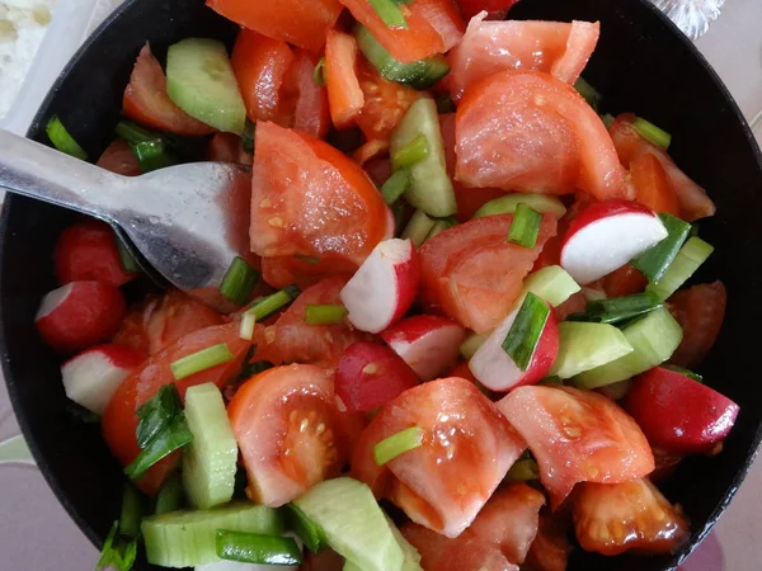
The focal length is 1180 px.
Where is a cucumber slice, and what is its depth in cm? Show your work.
Pixel: (202, 532)
Opposite edges: (146, 546), (280, 514)
Size in the image = sqrt((280 - 146)^2 + (546 - 514)^2) = 138 px
Physical size: about 3.8 cm
Distance = focal length * physical size / size in the image = 1180 * 3.8 / 138 = 32.5 cm
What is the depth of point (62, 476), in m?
0.342
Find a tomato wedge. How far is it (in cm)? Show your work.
Pixel: (151, 383)
Opposite edges: (113, 453), (229, 324)
Size in the image = sqrt((229 - 113)^2 + (453 - 324)^2) = 173 px
Physical size: about 5.2 cm
Distance = focal length * physical size / size in the image = 1180 * 5.2 / 173 = 35.5 cm
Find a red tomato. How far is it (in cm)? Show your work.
Pixel: (534, 138)
Opposite edges: (457, 112), (622, 169)
Size in the image = sqrt((622 - 457)^2 + (169 - 112)^2) = 175 px
Physical size: about 5.3 cm
Distance = focal length * physical size / size in the image = 1180 * 5.3 / 175 = 35.7 cm
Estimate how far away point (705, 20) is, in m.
0.454
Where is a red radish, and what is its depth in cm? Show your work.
Pixel: (680, 411)
Opposite edges: (629, 392), (728, 432)
Size in the image = sqrt((728 - 629)^2 + (432 - 392)^2) = 107 px
Physical size: about 3.1 cm
Distance = focal length * physical size / size in the image = 1180 * 3.1 / 107 = 34.2 cm
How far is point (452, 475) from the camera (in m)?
0.328
